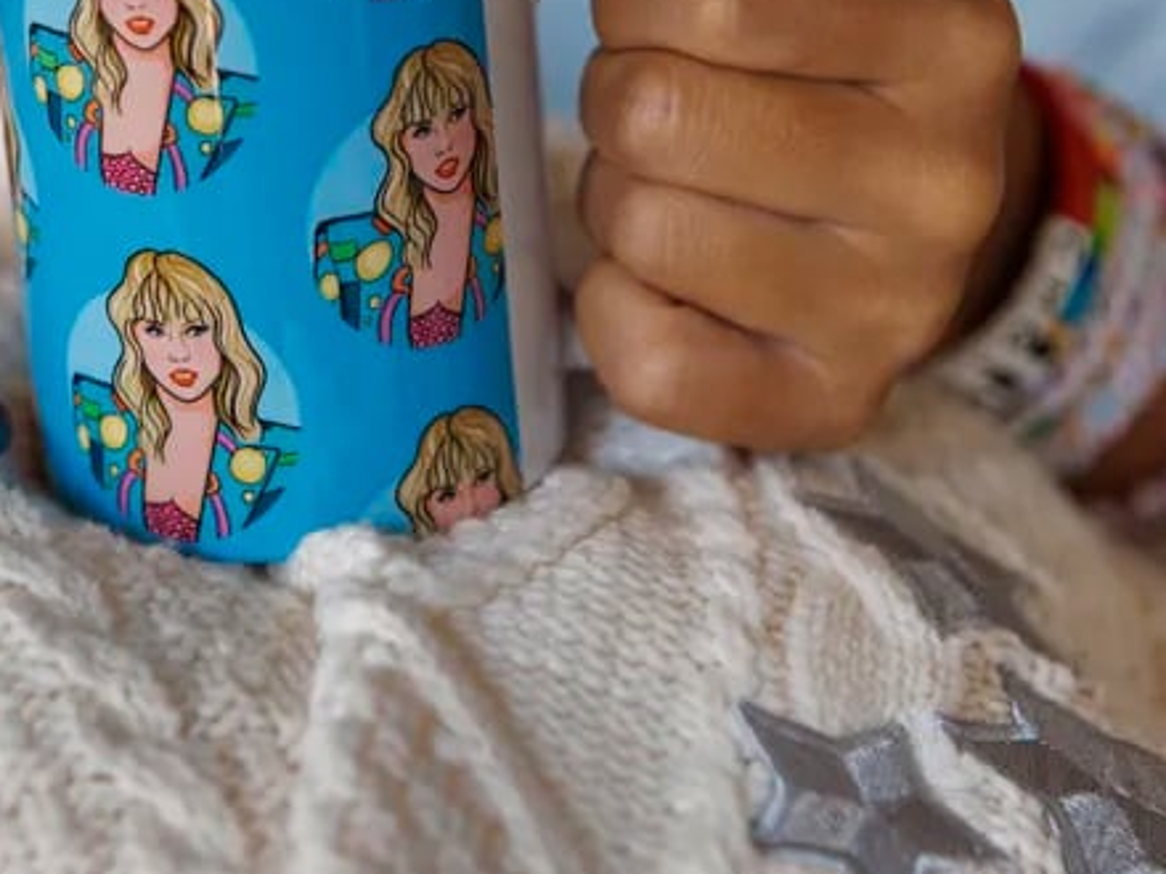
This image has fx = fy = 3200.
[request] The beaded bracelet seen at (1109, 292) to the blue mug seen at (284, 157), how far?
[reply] 19.8 centimetres
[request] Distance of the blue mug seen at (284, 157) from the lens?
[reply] 44.9 centimetres
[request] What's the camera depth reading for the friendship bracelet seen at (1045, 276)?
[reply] 57.1 centimetres
